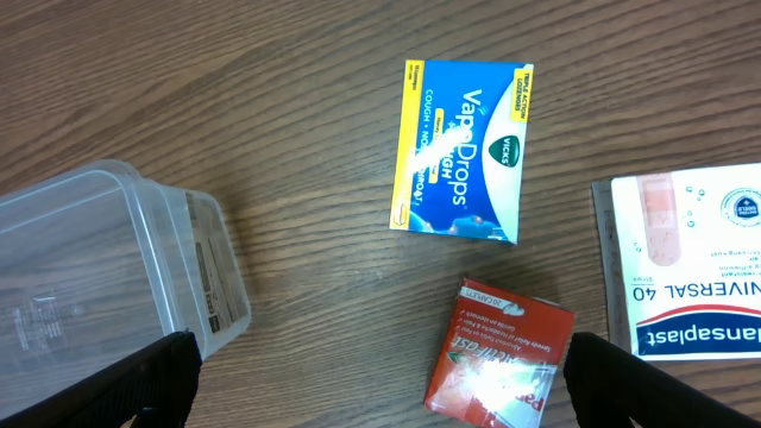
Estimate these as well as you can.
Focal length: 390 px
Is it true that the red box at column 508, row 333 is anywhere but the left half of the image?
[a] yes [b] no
a
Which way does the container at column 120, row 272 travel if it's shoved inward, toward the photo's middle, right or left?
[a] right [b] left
a
